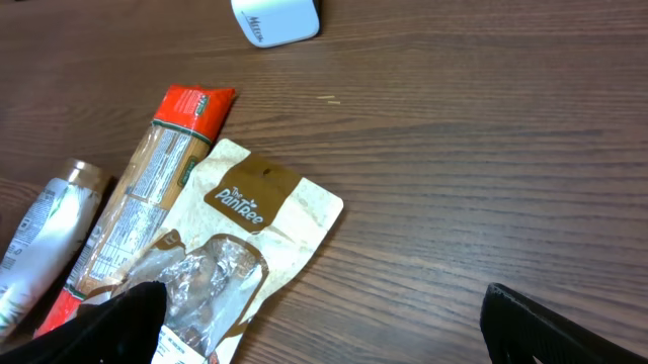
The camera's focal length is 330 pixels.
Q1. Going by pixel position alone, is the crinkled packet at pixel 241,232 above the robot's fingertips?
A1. Yes.

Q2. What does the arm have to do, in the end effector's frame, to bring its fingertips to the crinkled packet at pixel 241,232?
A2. Left by 6.9 cm, then down by 8.5 cm, then forward by 16.4 cm.

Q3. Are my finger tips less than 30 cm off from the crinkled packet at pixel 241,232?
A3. Yes.

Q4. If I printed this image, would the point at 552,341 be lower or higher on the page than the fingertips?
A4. Lower.

